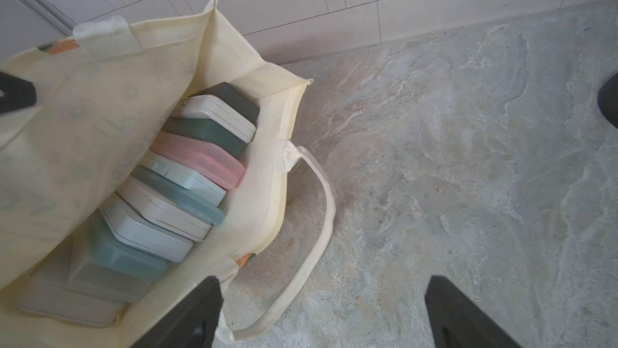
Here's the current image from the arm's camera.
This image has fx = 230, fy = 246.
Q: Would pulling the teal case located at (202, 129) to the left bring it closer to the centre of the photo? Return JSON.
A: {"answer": "no"}
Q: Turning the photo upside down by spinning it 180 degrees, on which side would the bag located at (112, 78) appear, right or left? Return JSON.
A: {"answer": "right"}
